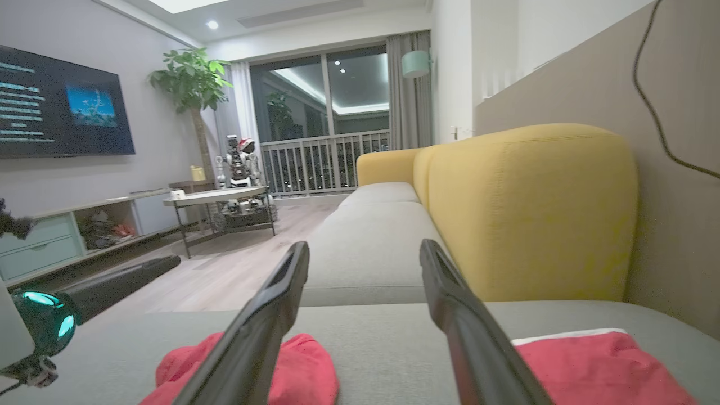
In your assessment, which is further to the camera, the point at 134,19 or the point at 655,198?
the point at 134,19

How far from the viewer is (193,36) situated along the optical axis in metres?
2.99

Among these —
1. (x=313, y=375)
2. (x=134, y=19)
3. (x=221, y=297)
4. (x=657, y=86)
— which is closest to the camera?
(x=313, y=375)

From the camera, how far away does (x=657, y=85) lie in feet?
1.39

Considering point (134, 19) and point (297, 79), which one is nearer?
point (134, 19)

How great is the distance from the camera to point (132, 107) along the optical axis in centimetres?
237.4

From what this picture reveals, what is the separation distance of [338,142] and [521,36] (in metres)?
2.44

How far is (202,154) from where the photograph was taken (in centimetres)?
306.3

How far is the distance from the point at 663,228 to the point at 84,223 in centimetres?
297.4

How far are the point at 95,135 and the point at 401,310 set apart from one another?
2.66 metres

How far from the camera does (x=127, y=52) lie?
90.48 inches

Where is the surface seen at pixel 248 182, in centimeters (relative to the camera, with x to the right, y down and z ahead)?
(-112.0, -20.3, 277.3)

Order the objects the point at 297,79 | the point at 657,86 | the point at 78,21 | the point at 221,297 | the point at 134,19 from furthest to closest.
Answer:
the point at 297,79 → the point at 134,19 → the point at 78,21 → the point at 221,297 → the point at 657,86

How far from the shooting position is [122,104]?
7.209 feet

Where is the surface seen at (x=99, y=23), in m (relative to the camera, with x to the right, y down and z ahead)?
(-2.058, -1.412, 2.039)

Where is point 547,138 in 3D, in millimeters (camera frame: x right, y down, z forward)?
(335, -116, 499)

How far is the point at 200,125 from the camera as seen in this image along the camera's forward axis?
9.852 ft

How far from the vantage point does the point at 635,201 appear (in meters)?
0.47

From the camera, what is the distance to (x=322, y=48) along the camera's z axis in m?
3.24

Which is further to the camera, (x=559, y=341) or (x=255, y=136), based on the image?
(x=255, y=136)

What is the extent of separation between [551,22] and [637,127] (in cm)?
100.4

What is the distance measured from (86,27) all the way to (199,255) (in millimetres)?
1924

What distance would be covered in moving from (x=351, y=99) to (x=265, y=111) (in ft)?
3.78
